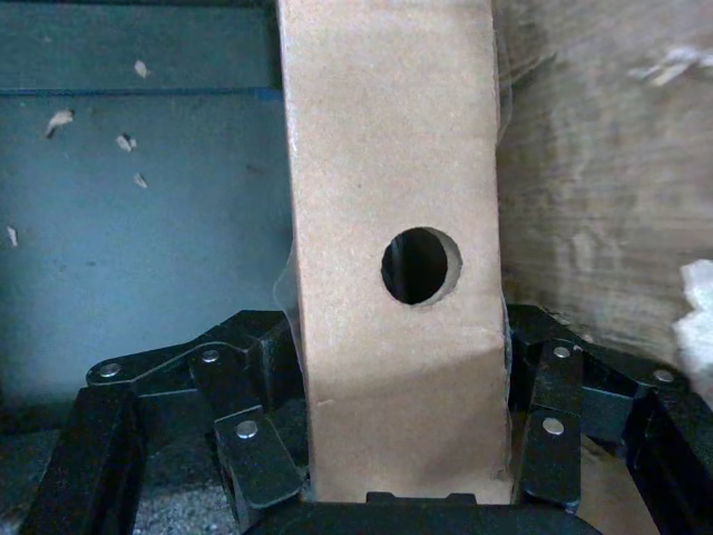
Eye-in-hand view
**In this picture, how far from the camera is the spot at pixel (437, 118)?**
117 mm.

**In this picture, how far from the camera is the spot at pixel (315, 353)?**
115 mm.

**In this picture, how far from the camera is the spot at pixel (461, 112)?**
117 mm.

